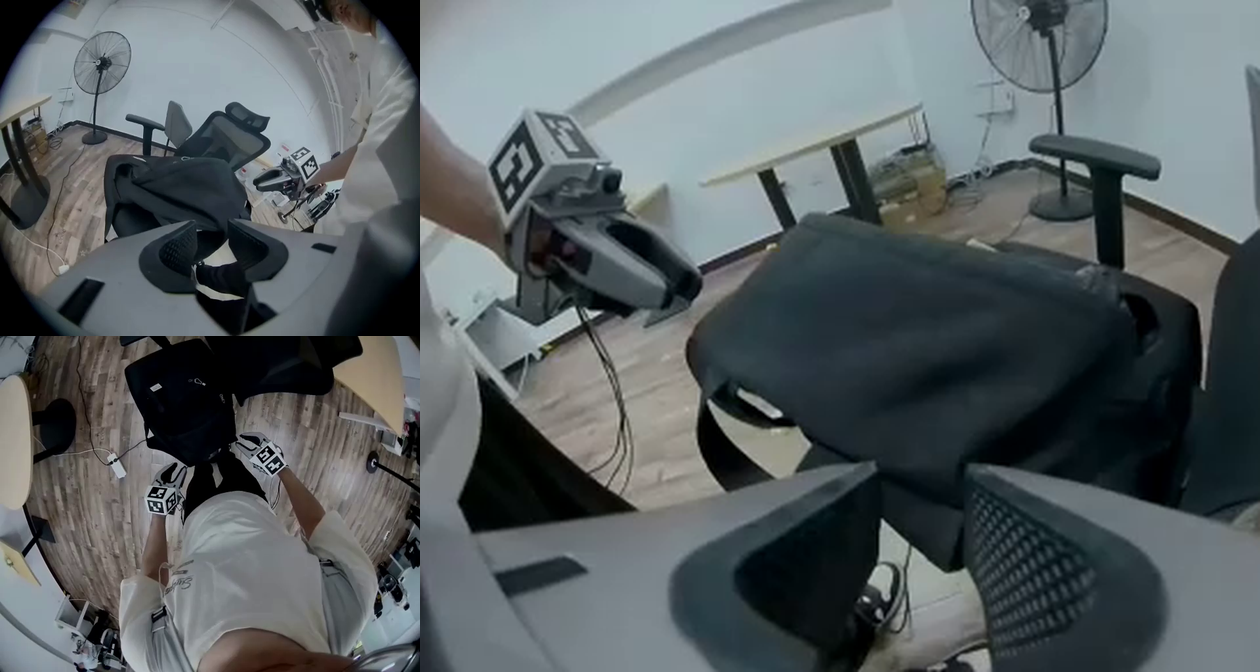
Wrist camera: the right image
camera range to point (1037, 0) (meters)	0.92
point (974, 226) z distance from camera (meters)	1.76
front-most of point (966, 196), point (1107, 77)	point (1107, 77)
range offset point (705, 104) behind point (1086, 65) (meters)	1.02
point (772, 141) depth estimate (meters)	2.12
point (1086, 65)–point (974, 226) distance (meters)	1.00
